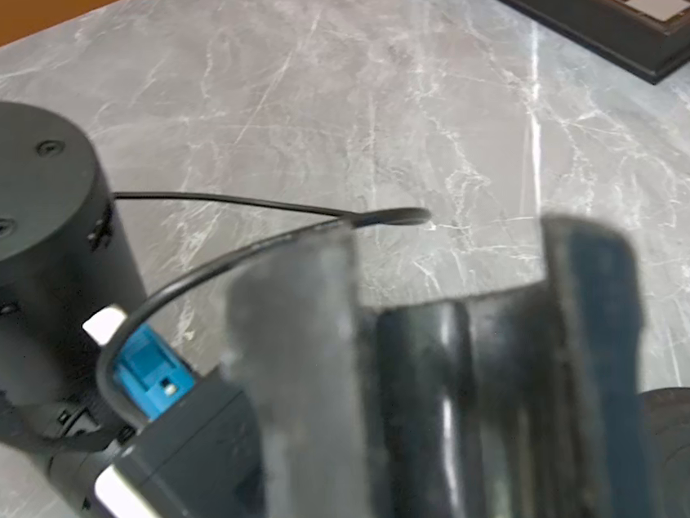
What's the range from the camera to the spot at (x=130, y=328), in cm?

16.1 cm

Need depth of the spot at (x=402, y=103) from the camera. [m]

0.428 m

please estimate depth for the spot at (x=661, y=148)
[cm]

35.3 cm

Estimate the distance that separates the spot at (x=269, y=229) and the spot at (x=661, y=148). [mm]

270 mm

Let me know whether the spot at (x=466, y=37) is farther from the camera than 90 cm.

no

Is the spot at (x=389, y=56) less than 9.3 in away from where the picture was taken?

no

